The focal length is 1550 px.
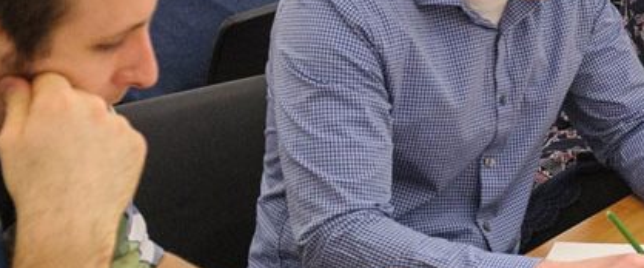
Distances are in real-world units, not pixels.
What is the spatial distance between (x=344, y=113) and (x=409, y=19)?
179 mm

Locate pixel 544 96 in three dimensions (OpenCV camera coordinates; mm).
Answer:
(289, -49, 1998)

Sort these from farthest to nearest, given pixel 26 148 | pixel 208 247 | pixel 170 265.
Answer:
pixel 208 247
pixel 170 265
pixel 26 148

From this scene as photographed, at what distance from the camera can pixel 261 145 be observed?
1.98 meters

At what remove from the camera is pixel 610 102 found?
209 centimetres

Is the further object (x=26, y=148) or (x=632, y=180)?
(x=632, y=180)

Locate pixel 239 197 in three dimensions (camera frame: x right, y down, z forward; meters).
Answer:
(-0.10, 0.08, 1.98)

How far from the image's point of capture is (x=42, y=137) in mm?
1243

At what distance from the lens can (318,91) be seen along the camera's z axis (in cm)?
175

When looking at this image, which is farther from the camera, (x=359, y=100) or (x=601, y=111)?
(x=601, y=111)

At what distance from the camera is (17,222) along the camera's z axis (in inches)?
49.4

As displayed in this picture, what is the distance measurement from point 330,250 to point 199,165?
10.6 inches

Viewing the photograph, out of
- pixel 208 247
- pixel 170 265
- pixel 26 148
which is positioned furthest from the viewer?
pixel 208 247

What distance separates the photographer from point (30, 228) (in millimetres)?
1248

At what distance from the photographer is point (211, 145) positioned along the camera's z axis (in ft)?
6.32

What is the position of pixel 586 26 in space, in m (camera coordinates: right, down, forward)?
(0.35, -0.14, 2.06)

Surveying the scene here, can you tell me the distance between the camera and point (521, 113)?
6.52 feet

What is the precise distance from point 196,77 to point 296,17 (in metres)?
0.86

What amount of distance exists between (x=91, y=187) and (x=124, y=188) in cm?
4

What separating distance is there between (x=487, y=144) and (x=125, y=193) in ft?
2.43

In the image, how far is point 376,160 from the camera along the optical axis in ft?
5.71

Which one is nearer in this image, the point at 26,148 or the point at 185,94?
the point at 26,148

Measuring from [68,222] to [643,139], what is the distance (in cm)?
102
